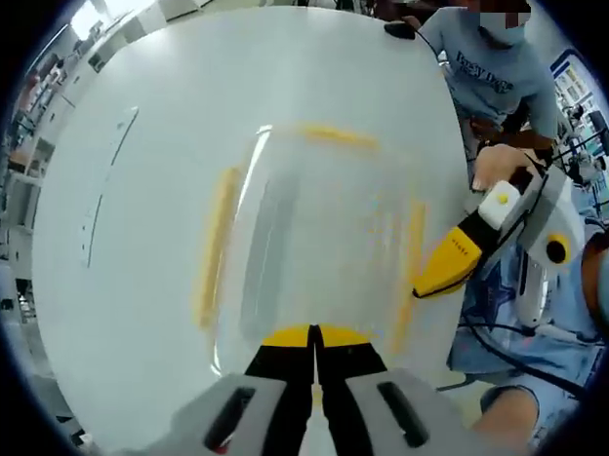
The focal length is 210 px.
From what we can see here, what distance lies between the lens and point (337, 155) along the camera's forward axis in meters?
0.223

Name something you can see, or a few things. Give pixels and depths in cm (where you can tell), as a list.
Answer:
- grey-blue shirt [491, 69]
- clear storage box [314, 229]
- white table [149, 189]: 21.6 cm

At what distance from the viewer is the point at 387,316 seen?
0.195 meters

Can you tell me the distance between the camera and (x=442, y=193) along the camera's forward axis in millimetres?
218

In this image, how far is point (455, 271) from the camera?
94mm

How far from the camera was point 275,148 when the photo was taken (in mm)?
224

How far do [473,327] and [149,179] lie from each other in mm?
527

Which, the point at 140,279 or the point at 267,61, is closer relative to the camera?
the point at 140,279

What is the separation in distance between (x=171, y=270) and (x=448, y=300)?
33.3 centimetres

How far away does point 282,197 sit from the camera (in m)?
0.214

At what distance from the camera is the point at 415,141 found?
9.02 inches

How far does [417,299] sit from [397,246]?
67mm

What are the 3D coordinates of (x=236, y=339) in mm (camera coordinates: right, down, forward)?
(-73, 119, 189)

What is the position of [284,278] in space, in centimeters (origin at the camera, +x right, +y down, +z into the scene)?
(-2.0, 5.0, 20.1)

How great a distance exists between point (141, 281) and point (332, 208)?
256mm

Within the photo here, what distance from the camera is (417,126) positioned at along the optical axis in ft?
0.768
